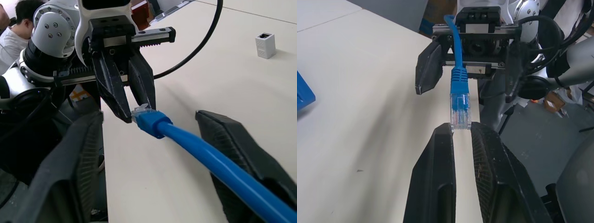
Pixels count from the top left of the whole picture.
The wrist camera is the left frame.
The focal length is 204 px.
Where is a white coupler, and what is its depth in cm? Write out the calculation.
Pixel: (265, 45)
Edge pixels: (264, 32), (266, 58)
Size in the image = √((266 − 264)² + (58 − 32)²) = 26 px
Actual size ≈ 3.9 cm
Depth = focal length × actual size / size in the image = 204 × 3.9 / 26 = 30.6 cm
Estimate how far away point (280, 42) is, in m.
0.33
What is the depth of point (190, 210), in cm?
20.5
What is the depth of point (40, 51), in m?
0.25
